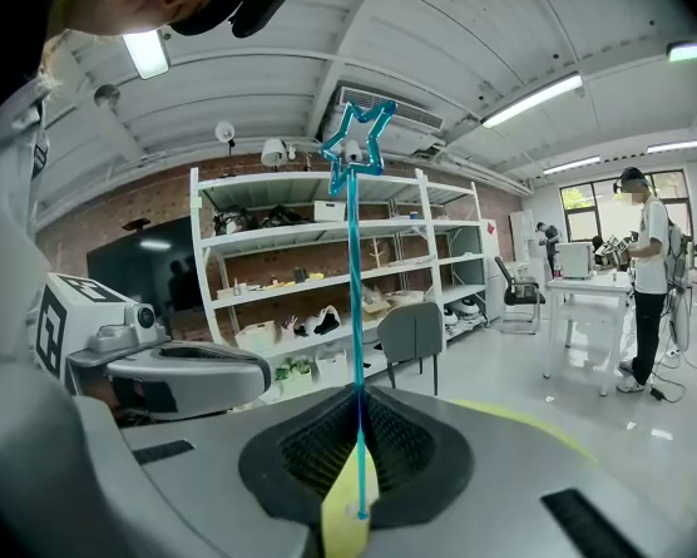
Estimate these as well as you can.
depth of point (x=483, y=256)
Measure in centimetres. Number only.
215.3
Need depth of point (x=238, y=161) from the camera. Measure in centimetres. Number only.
176.5
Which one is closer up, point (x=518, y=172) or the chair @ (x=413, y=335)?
chair @ (x=413, y=335)
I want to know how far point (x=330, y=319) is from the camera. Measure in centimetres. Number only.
154.7
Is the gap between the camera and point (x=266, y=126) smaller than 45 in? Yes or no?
no
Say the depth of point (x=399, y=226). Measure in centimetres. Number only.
173.5
